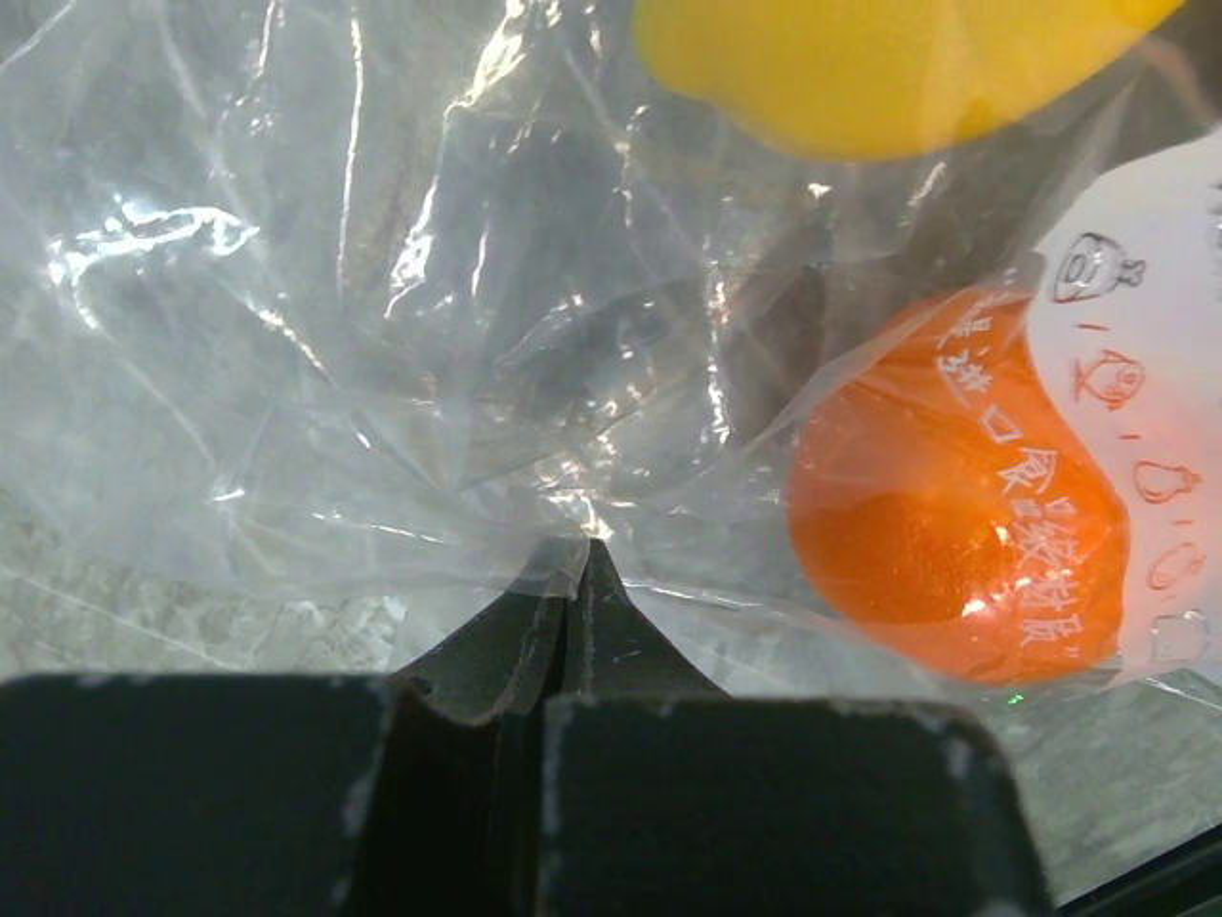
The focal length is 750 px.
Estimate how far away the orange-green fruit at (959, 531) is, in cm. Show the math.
True span: about 6.0 cm
Endpoints: (880, 362), (1029, 679)
Apparent span = sqrt((1029 - 880)^2 + (679 - 362)^2) = 350 px
Distance = focal length * true span / apparent span = 750 * 6.0 / 350 = 12.9 cm
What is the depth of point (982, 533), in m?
0.120
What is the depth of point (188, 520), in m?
0.197
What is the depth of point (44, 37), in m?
0.142
